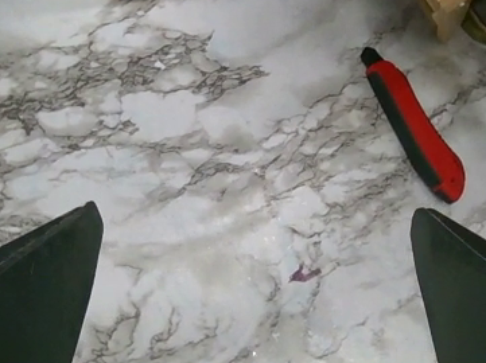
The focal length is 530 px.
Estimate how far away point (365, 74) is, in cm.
49.2
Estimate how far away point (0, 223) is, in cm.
34.0
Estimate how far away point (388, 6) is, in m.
0.531
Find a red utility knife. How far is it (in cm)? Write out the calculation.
Location: (431, 156)
Endpoints: (363, 51), (458, 197)
Span in pixels = sqrt((458 - 363)^2 + (197 - 51)^2) = 174 px
Real span ≈ 15.8 cm
Distance from the camera = focal length * real span / span in pixels = 530 * 15.8 / 174 = 48.1 cm
